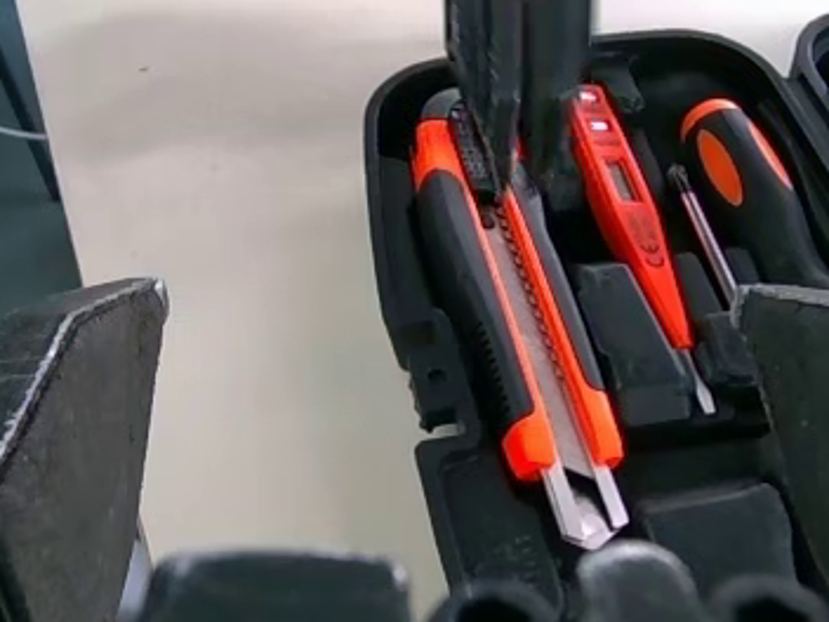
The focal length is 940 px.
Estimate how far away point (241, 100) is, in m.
0.332
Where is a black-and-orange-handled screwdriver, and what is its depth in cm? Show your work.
Location: (745, 187)
Endpoints: (715, 223), (793, 184)
Size in the image = √((793 − 715)² + (223 − 184)²) = 87 px
True size ≈ 2.4 cm
Depth = focal length × true size / size in the image = 940 × 2.4 / 87 = 25.9 cm
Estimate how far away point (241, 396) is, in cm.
25.5
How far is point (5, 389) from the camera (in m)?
0.069
